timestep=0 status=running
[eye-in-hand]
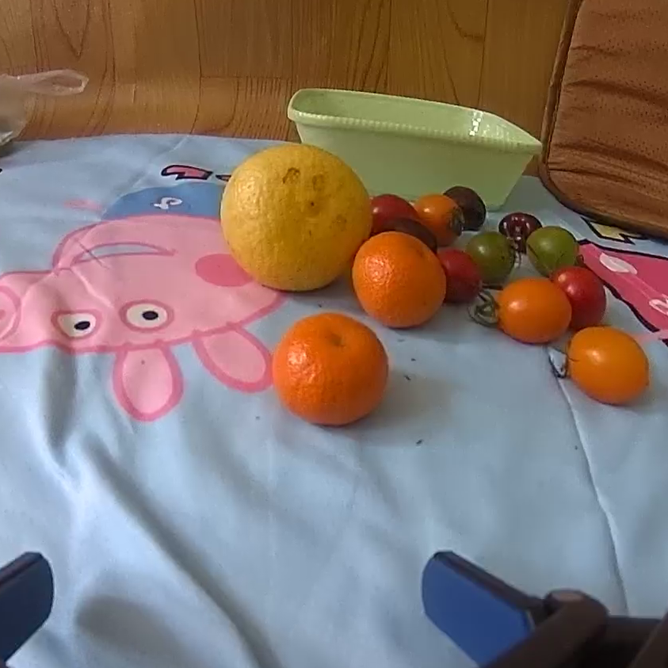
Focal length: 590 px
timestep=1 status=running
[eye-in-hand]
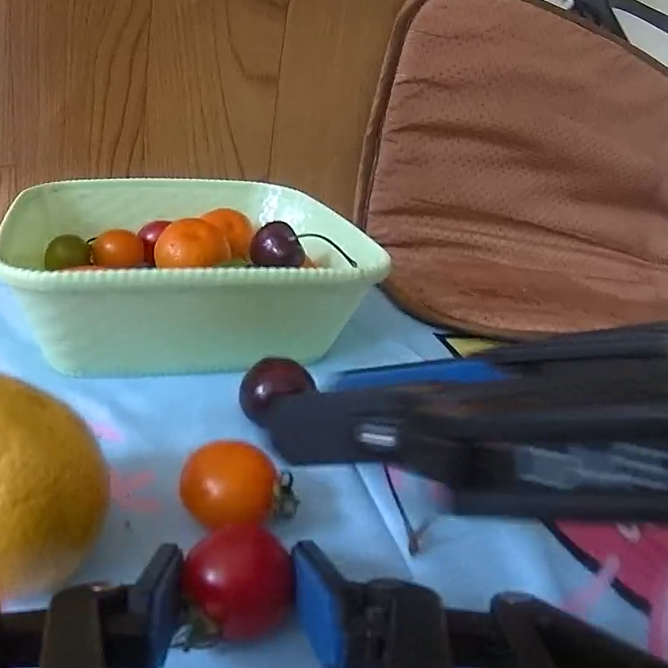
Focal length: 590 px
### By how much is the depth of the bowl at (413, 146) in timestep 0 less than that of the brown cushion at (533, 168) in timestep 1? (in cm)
7.3 centimetres

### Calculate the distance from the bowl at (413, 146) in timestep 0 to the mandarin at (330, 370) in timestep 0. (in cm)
about 22.2 centimetres

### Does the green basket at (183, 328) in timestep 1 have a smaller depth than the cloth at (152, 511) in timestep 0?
no

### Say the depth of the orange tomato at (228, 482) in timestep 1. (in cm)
about 16.8 centimetres

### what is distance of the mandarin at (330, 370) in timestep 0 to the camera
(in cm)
about 18.2 centimetres

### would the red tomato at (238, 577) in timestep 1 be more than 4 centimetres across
no

